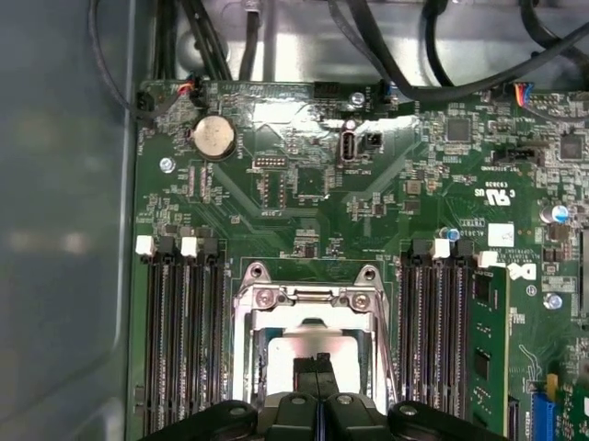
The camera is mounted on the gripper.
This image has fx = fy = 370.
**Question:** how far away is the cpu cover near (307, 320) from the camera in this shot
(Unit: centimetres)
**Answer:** I'd estimate 17.5 cm.

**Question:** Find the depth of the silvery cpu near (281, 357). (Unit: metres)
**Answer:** It's roughly 0.169 m from the lens.

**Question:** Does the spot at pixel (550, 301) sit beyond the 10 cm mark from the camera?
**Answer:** yes

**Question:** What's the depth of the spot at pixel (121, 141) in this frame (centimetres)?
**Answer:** Depth: 17.4 cm.

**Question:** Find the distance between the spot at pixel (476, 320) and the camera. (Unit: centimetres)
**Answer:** Approximately 17.0 cm.

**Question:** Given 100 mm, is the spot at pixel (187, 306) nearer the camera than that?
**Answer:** no

